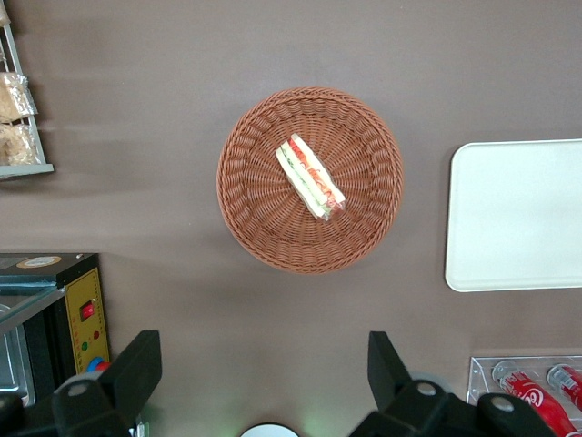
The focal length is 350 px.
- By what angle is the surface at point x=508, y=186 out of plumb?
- 90°
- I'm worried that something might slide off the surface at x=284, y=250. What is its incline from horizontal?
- 51°
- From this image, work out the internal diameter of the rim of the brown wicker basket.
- 274 mm
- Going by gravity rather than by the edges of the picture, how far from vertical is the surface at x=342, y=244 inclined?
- 42°
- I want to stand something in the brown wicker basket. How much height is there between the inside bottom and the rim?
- 46 mm
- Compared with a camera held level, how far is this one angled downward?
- 79°
